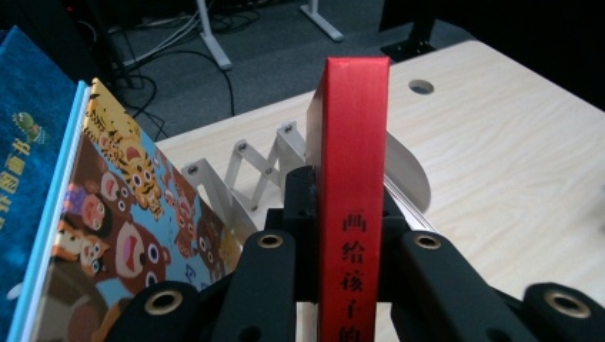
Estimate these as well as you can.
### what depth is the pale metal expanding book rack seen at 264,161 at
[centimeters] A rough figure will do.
33 cm

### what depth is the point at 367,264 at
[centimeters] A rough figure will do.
7 cm

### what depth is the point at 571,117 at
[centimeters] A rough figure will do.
56 cm

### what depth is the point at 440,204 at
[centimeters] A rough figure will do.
44 cm

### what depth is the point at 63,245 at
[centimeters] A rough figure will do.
12 cm

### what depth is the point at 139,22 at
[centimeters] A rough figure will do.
202 cm

